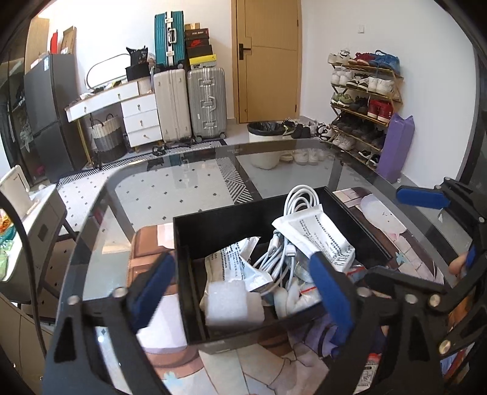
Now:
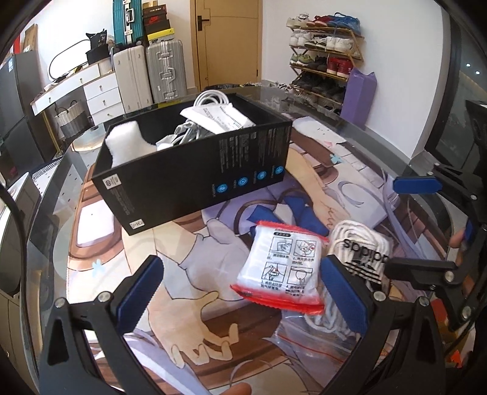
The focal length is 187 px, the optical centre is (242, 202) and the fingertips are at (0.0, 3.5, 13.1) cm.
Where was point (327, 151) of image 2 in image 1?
[393, 247]
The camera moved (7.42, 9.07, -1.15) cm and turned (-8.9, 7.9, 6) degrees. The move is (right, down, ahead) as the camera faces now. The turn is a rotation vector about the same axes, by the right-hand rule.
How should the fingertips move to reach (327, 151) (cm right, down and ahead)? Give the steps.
Same point in image 1: (393, 247)
Lens distortion: too large to triangulate
Estimated depth: about 26.2 cm
Right of the camera: about 13.2 cm
Down from the camera: about -7.9 cm
Offset = (right, down, depth) - fingertips = (13.2, -7.9, 26.2) - (0.0, 3.5, 13.1) = (13.2, -11.4, 13.1) cm
Between the fingers? no
